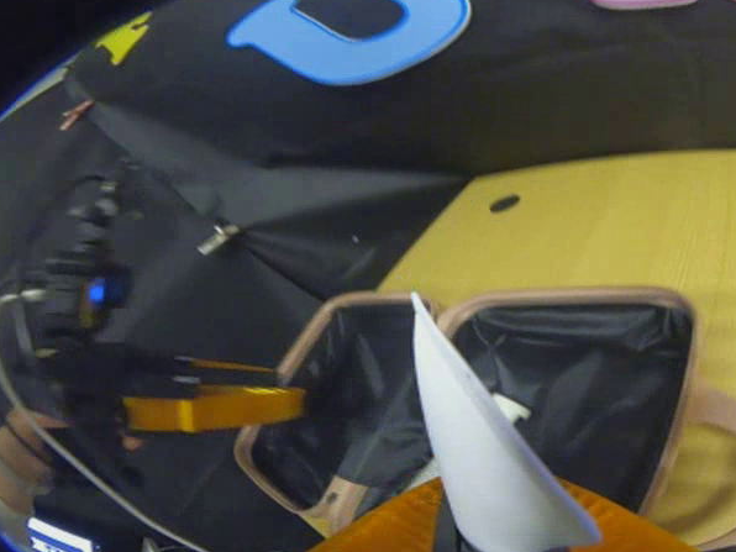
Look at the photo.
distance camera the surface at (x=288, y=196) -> Its depth is about 80.7 centimeters.
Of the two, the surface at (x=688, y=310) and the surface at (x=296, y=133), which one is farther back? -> I think the surface at (x=296, y=133).
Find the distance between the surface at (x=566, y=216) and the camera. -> Depth: 43.6 centimeters.
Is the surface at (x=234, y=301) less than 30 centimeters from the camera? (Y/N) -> N
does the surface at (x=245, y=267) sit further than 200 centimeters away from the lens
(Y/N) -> N
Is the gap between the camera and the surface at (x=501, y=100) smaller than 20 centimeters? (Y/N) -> N
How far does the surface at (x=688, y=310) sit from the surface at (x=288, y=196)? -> Somewhere around 77.6 centimeters.
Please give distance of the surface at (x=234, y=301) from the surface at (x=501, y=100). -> About 67.6 centimeters, straight-line.
